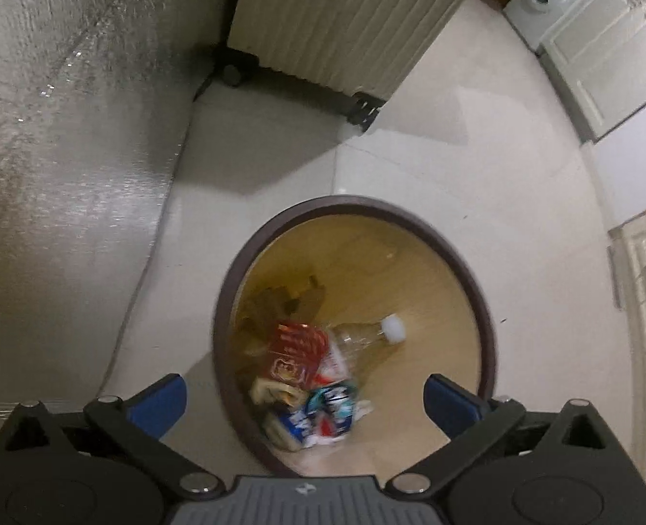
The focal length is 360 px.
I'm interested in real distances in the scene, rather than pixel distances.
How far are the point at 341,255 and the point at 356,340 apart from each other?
97 mm

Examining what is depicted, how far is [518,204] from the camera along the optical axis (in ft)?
2.851

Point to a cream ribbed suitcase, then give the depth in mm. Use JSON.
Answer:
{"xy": [344, 13], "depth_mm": 507}

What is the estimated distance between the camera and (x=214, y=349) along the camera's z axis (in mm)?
218

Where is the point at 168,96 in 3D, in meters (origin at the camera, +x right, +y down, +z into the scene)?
(-0.178, -0.200, 0.366)

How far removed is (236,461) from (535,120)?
150.3 centimetres

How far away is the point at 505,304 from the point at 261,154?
57.9cm

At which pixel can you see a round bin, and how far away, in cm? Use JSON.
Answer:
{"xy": [418, 287], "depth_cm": 36.5}

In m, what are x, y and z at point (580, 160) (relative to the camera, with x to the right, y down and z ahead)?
(1.151, -0.481, 1.263)

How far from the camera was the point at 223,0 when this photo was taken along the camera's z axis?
0.461m

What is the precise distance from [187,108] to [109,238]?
30.9 centimetres

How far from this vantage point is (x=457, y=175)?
80.3 cm

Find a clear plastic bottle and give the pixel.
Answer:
(365, 335)

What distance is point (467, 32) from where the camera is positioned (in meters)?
1.336

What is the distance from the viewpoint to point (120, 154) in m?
0.262

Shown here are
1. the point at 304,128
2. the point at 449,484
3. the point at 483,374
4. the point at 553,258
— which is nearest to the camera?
the point at 449,484

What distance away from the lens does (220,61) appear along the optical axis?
24.21 inches

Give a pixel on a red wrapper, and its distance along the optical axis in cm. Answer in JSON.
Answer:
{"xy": [296, 349], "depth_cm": 38.4}

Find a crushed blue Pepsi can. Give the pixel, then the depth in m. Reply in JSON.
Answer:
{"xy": [330, 407], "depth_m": 0.377}

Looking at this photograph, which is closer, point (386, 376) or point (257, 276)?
point (257, 276)

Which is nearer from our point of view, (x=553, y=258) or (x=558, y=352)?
(x=558, y=352)

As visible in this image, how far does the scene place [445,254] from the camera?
12.80 inches
